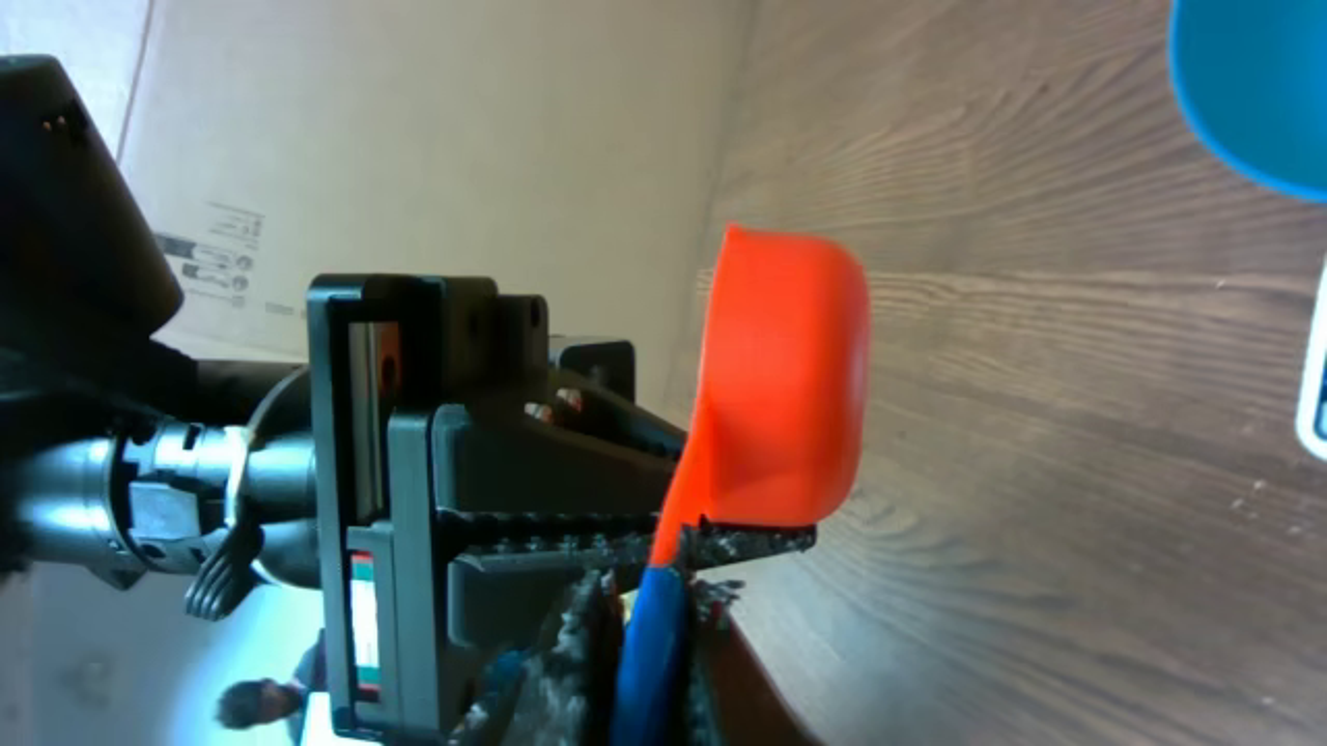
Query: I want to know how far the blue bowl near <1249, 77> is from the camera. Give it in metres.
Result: 0.222 m
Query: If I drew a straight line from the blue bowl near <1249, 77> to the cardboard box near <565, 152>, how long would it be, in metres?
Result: 0.707 m
